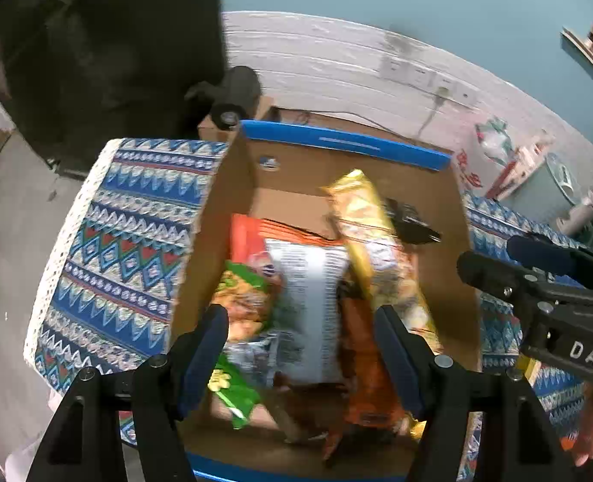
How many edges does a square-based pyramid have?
Eight edges
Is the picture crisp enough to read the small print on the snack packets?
No, the image is a bit soft, so the small print can't be read.
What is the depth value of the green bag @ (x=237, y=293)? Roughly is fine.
0.19 metres
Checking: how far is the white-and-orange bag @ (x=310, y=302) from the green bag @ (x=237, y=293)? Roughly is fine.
0.06 metres
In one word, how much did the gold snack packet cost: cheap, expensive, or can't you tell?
Unknown
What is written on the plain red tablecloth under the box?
The tablecloth is blue and patterned, not plain red.
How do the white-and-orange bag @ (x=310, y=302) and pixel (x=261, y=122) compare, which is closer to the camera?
the white-and-orange bag @ (x=310, y=302)
